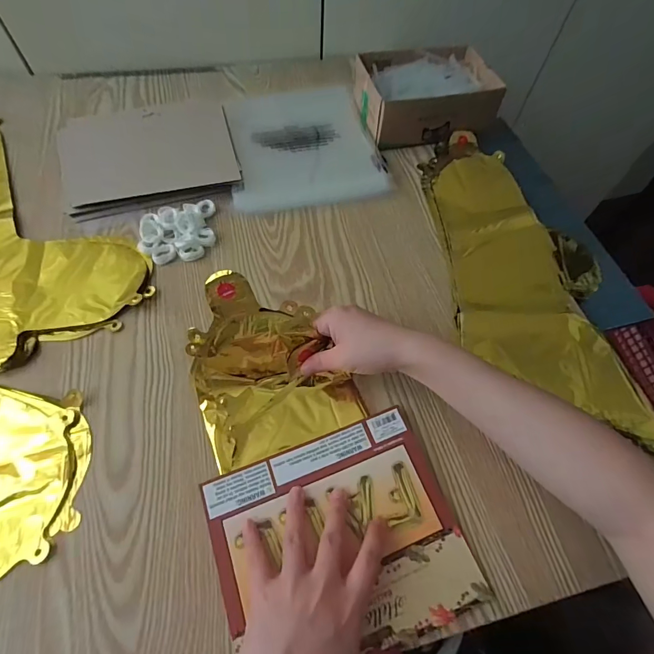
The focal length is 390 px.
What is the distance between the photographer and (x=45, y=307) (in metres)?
0.409

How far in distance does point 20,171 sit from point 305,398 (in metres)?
0.492

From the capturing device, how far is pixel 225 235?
1.557 ft

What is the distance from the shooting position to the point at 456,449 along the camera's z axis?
1.189 feet

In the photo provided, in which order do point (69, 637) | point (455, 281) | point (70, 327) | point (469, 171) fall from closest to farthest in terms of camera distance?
point (69, 637) < point (70, 327) < point (455, 281) < point (469, 171)

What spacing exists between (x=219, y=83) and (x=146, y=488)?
2.025 feet

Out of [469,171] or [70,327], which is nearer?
[70,327]

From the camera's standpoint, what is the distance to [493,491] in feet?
1.133

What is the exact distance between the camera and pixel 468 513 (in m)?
0.335

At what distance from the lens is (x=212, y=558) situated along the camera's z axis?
310mm

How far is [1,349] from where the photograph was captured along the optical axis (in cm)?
37.7

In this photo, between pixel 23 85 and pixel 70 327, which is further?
pixel 23 85

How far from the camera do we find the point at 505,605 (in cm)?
30.3

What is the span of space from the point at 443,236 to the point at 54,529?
0.494 meters

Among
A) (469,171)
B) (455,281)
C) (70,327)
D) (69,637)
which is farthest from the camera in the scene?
(469,171)

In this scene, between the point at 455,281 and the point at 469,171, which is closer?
the point at 455,281

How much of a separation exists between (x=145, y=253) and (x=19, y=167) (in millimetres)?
244

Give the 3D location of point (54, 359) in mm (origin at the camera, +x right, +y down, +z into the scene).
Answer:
(-272, 33, 387)

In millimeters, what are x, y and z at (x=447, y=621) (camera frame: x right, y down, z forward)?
(91, 222, 292)

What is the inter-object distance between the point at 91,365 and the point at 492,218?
493 mm

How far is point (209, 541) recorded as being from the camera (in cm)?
31.5

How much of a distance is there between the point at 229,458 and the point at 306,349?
120 millimetres

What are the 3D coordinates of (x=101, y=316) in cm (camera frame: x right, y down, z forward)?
(-23.8, -1.1, 41.0)
